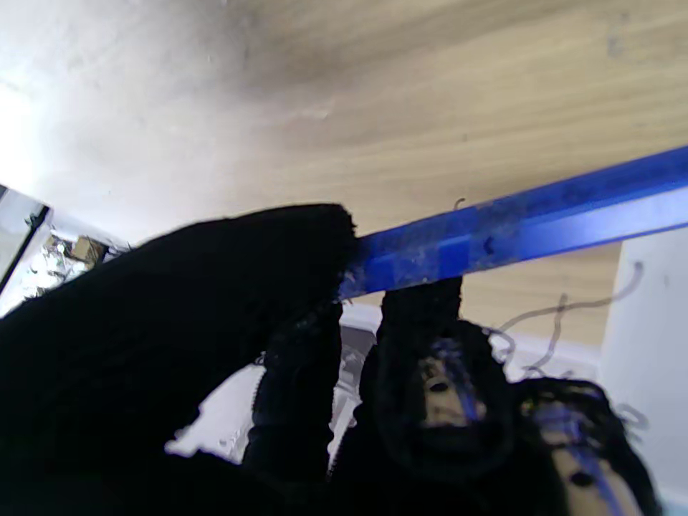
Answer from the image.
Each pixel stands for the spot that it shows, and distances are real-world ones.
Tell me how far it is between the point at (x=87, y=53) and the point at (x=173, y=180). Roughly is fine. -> 16 cm
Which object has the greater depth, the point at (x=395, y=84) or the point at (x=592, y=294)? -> the point at (x=592, y=294)
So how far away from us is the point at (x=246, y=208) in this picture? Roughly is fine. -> 38 cm
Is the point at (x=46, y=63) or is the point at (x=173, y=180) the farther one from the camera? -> the point at (x=173, y=180)
